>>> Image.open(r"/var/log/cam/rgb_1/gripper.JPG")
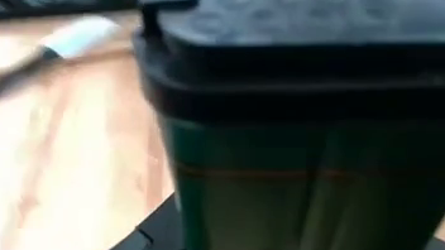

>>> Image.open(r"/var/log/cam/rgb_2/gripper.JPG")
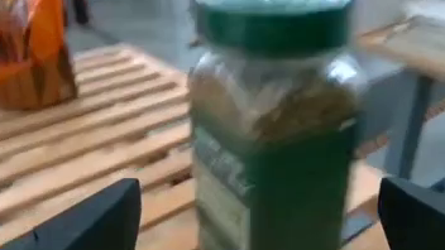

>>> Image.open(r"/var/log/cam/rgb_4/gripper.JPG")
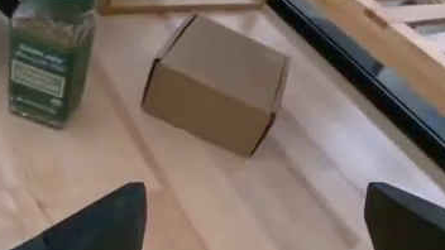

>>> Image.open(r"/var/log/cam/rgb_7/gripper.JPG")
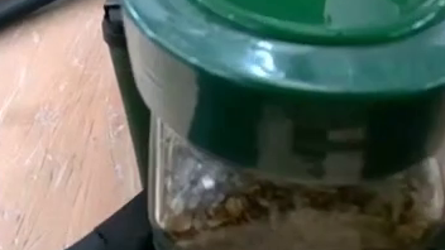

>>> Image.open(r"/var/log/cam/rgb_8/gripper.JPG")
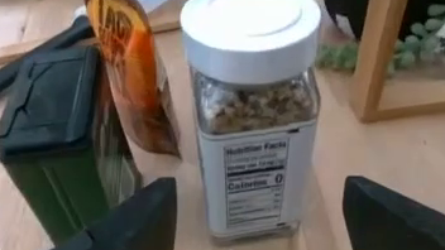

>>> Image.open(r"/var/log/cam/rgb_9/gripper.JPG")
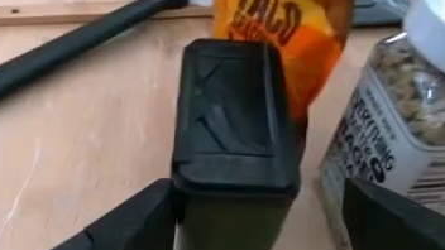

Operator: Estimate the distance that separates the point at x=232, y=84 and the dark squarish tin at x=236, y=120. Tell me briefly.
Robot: My estimate is 0.014 metres.
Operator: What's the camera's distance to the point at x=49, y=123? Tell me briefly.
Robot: About 0.205 metres.
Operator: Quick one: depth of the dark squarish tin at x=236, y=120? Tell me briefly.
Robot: Looks like 0.108 metres.
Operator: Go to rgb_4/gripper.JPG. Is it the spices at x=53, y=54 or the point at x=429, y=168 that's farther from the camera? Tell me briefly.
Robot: It would be the point at x=429, y=168.
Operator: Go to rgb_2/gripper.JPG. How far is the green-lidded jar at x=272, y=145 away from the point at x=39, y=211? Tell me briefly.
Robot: Roughly 0.145 metres.
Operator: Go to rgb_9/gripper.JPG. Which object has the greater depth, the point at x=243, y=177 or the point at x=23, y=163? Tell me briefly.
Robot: Looks like the point at x=23, y=163.
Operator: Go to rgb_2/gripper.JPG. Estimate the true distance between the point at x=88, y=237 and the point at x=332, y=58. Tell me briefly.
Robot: 0.075 metres
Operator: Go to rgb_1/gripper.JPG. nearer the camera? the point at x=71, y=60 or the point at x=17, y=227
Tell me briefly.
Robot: The point at x=17, y=227 is closest.
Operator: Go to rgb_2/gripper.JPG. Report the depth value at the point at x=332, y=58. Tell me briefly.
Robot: About 0.109 metres.
